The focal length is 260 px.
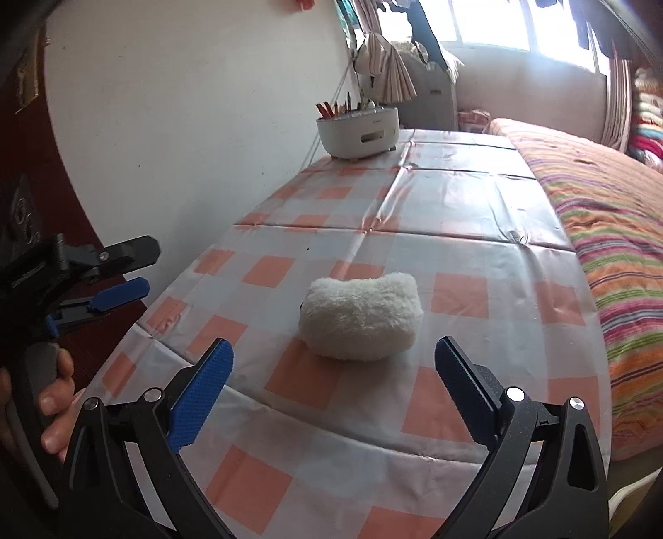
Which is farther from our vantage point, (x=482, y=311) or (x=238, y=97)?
(x=238, y=97)

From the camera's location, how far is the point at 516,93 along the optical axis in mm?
1437

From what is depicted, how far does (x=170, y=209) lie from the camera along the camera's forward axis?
1.672ft

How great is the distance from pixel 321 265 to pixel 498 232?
226 mm

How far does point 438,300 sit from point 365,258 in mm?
100

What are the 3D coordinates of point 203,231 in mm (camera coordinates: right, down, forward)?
(-348, -104, 611)

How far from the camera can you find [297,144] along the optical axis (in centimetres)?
89.3

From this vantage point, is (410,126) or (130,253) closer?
(130,253)

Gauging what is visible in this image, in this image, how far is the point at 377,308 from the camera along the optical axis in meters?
0.165

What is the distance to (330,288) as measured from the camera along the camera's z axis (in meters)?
0.195

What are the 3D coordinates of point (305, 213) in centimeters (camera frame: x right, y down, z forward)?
(-4.7, -9.3, 40.5)

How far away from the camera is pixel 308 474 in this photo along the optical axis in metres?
0.125

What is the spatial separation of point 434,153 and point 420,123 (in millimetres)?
1509

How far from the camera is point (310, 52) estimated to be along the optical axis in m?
0.822

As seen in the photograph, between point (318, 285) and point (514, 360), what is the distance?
0.172 metres

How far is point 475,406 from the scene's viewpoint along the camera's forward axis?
0.067 m
